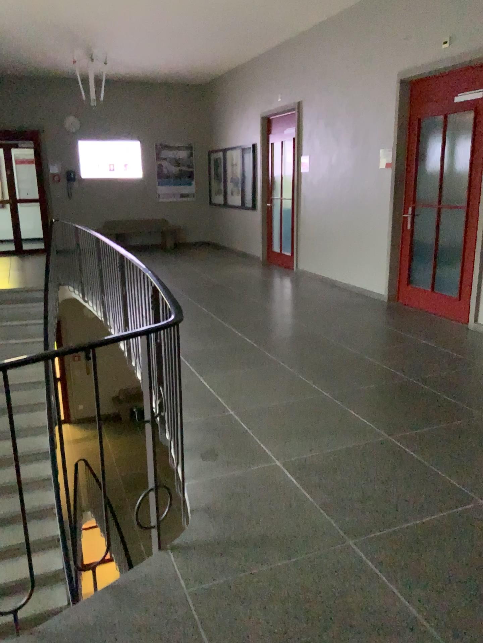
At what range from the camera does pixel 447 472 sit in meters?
2.63

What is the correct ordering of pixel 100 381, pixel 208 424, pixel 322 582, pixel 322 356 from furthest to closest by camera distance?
pixel 322 356 > pixel 208 424 > pixel 322 582 > pixel 100 381

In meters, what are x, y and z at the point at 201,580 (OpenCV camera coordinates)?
(-0.14, 0.97, 1.96)

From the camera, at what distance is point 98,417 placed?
183 cm

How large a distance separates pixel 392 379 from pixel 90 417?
2581 millimetres

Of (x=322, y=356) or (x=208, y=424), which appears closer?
(x=208, y=424)

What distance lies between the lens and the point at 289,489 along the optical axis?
8.27ft

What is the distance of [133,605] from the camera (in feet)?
6.04

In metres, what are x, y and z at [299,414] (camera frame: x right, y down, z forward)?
(0.36, 0.62, 3.32)

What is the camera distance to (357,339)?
15.5ft

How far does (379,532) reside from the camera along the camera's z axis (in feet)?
7.21

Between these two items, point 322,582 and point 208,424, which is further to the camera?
point 208,424

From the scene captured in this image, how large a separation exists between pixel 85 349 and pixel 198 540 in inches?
38.5

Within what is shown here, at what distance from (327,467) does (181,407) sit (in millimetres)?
1030

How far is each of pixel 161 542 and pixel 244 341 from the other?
2.73 m

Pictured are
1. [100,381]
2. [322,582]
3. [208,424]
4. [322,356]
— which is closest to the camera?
[100,381]

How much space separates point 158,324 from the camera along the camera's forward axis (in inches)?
80.6

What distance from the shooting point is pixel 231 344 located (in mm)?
4707

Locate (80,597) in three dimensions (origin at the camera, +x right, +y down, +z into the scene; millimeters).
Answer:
(-551, 977, 1845)

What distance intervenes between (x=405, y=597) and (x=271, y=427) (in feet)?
4.60

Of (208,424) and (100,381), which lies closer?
(100,381)

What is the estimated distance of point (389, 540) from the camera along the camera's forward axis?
2150 millimetres

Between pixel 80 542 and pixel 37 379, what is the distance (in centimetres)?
64
